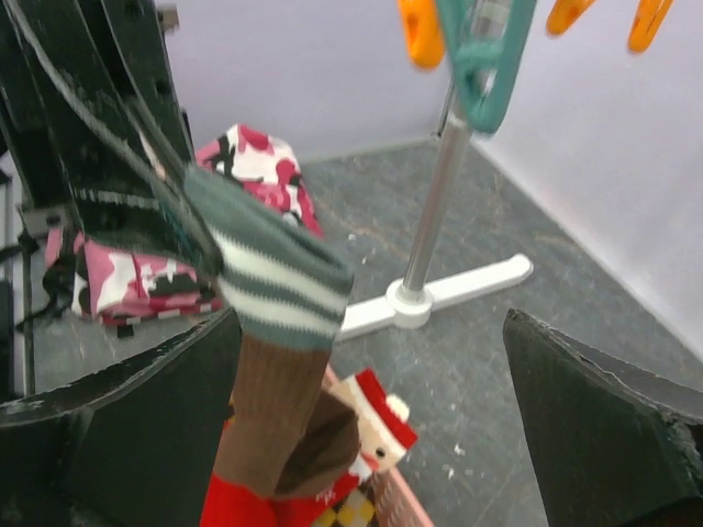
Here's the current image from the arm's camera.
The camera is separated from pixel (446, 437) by 46.9 centimeters.
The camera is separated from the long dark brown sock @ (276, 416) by 22.3 centimeters.
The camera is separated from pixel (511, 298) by 61.0 centimeters.
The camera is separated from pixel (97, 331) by 51.9 centimeters.
